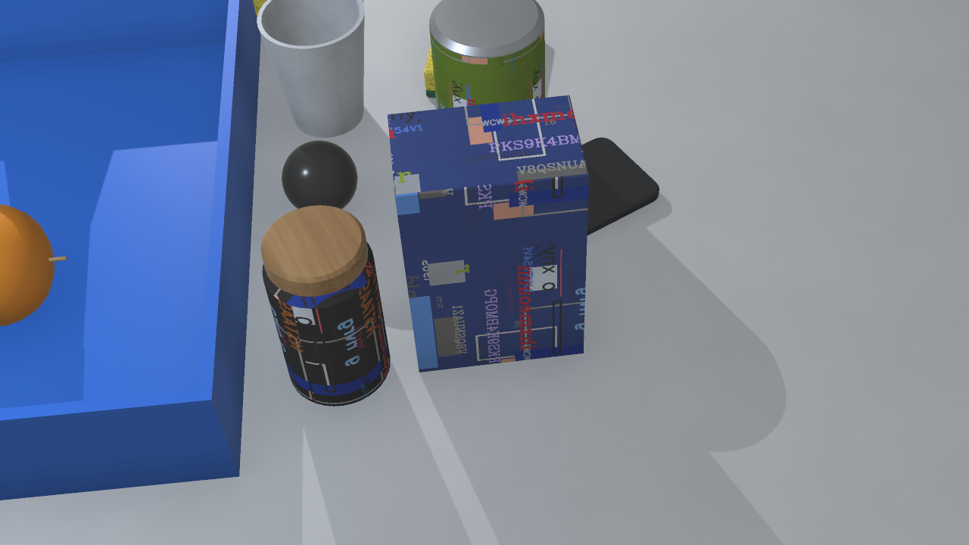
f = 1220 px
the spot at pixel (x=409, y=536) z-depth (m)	0.662
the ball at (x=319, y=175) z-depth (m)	0.786
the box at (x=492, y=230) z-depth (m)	0.647
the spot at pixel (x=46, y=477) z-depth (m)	0.674
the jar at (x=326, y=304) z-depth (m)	0.645
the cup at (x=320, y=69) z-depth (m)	0.817
